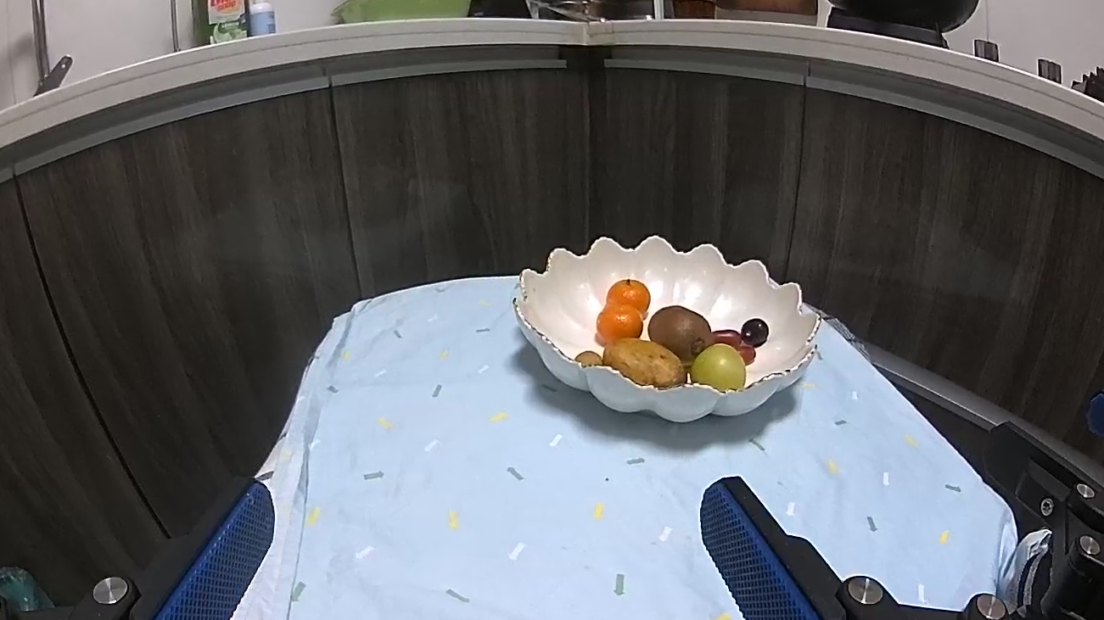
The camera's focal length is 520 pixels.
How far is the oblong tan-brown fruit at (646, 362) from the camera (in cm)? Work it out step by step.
Real size ≈ 6.9 cm
Edge pixels: (604, 352), (685, 372)
Size in the image = √((685 − 604)² + (372 − 352)²) = 83 px
Depth = focal length × real size / size in the image = 520 × 6.9 / 83 = 43.2 cm
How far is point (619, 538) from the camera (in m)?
0.30
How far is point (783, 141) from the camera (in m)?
0.56
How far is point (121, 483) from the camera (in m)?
0.56
